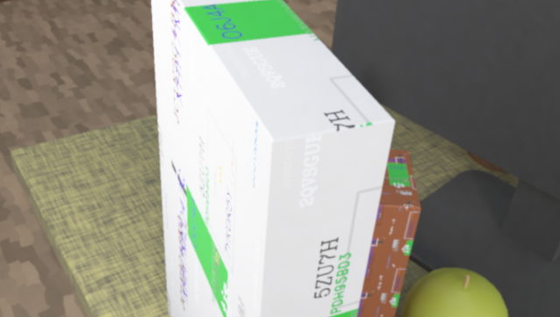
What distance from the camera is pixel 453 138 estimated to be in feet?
2.101

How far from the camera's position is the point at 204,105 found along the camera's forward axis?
1.097 feet

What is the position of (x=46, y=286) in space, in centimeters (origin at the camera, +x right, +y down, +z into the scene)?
(-56.8, 31.2, 168.9)

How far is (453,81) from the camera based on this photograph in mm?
615

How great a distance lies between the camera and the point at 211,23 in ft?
1.075

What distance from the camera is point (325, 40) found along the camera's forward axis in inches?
112.91

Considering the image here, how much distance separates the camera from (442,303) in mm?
496

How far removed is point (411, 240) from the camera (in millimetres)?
442

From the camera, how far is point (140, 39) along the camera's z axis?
275.8cm

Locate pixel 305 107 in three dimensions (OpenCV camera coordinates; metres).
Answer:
(0.010, -0.020, 0.272)

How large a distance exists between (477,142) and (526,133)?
0.168ft

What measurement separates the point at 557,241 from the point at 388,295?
22.5 cm

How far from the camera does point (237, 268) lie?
0.332 m

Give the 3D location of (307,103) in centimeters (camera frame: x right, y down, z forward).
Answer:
(1.1, -2.2, 27.5)
